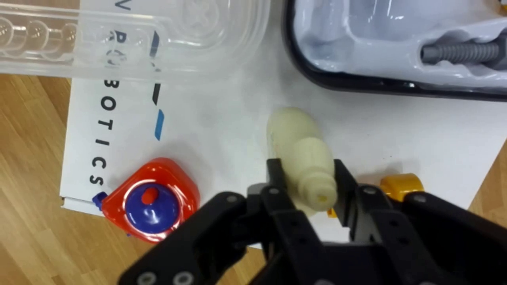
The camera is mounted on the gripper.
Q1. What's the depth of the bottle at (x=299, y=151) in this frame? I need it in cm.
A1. It's roughly 15.3 centimetres from the lens.

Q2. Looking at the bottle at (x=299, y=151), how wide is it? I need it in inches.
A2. Around 1.1 inches across.

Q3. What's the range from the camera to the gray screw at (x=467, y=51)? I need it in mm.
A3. I'd estimate 155 millimetres.

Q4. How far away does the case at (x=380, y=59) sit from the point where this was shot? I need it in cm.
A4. I'd estimate 15.3 centimetres.

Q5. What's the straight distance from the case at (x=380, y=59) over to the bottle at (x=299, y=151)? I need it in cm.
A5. Somewhere around 6.4 centimetres.

